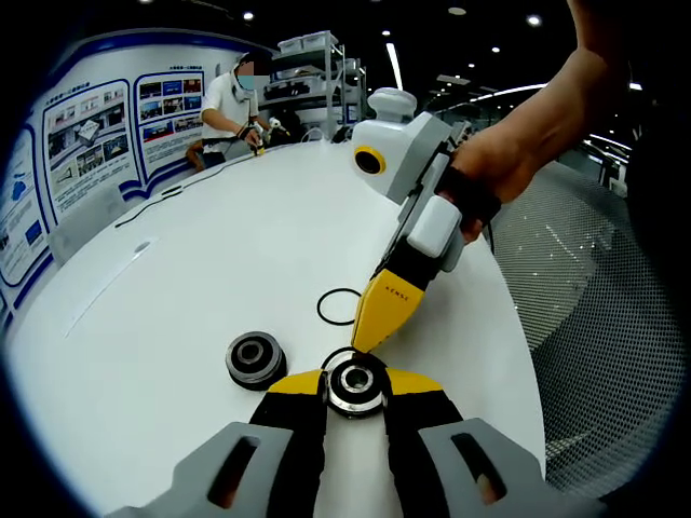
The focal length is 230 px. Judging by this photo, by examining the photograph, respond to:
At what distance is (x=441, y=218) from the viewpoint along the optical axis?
11.5 cm

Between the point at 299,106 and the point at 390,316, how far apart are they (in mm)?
2856

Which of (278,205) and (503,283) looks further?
(278,205)

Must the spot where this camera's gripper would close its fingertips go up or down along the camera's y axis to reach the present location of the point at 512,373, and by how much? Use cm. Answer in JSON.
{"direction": "down", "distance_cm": 2.5}

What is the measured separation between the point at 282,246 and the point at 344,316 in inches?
5.63

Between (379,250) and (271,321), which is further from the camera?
(379,250)

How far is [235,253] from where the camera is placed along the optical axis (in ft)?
0.91

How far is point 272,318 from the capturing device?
0.614 feet

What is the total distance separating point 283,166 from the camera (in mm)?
737

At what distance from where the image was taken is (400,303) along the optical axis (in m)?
0.12

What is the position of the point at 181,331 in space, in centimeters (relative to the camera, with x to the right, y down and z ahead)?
(-16.0, 6.4, 16.8)

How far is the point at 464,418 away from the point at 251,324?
18.2cm

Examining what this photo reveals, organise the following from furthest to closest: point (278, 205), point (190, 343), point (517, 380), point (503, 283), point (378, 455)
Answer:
point (278, 205) → point (503, 283) → point (190, 343) → point (517, 380) → point (378, 455)

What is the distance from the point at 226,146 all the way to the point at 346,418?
1.65 metres

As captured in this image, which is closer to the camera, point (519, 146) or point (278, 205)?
point (519, 146)

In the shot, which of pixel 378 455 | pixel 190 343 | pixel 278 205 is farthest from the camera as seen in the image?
pixel 278 205

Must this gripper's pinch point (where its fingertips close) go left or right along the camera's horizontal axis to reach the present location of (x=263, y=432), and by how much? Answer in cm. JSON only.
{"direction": "left", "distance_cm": 2.9}

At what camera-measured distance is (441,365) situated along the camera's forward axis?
14.5 centimetres

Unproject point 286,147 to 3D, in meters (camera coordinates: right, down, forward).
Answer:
(-0.418, -0.776, 1.324)

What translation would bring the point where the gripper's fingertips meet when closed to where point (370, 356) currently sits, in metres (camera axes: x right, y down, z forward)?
(0.010, 0.000, 0.021)

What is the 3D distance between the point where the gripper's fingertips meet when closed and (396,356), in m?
0.05

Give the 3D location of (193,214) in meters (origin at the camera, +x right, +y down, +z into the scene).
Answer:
(-0.356, -0.116, 0.424)

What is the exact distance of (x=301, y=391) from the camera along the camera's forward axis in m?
0.09

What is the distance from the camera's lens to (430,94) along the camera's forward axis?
3.78 m

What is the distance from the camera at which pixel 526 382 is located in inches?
4.65

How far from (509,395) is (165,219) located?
0.68 metres

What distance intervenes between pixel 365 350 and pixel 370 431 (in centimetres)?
5.4
